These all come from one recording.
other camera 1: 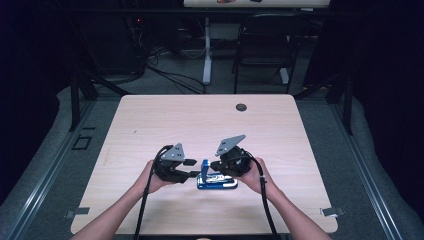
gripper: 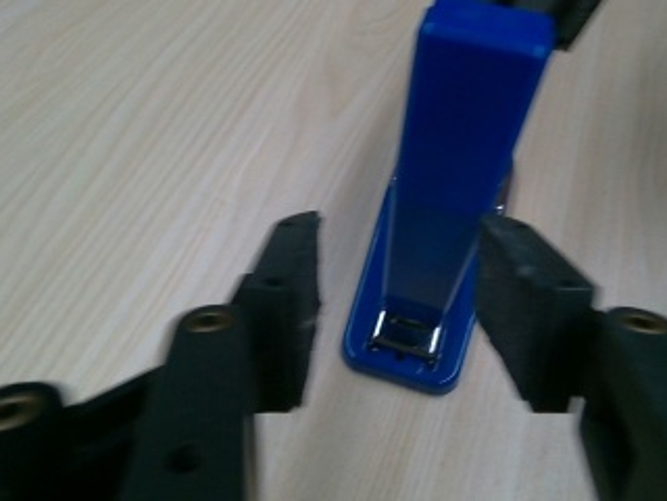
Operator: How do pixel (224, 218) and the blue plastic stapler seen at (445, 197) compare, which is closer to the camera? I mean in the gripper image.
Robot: Closer: the blue plastic stapler seen at (445, 197)
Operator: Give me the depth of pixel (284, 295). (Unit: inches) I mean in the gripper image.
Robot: Looks like 3.0 inches.
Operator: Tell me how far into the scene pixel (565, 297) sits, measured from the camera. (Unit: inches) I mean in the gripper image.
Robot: 2.8 inches from the camera.
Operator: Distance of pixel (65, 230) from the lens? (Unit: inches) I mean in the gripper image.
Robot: The camera is 9.1 inches from pixel (65, 230).
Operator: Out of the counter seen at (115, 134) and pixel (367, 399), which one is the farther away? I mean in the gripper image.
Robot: The counter seen at (115, 134) is further away.
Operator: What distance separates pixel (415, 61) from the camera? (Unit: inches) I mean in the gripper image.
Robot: That's 3.3 inches.
